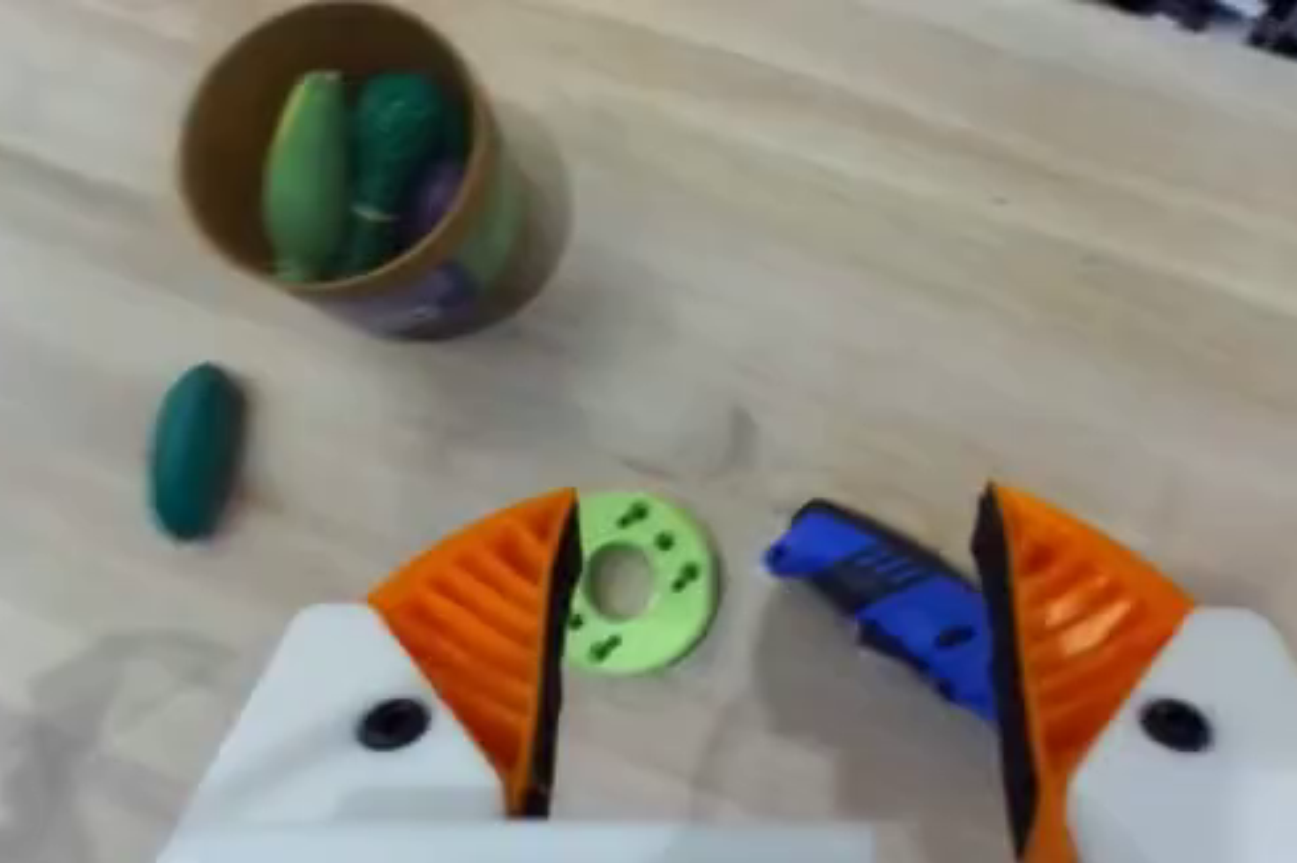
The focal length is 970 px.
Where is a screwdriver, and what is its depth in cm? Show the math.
Location: (888, 599)
Edge pixels: (871, 647), (935, 553)
Size in the image = sqrt((935 - 871)^2 + (647 - 553)^2) = 114 px
Actual size ≈ 5.2 cm
Distance from the camera = focal length * actual size / size in the image = 970 * 5.2 / 114 = 44.2 cm
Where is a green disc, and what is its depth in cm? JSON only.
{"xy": [626, 581], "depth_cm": 47.7}
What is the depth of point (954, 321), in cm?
49.1
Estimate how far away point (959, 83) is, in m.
0.514
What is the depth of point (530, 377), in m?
0.501
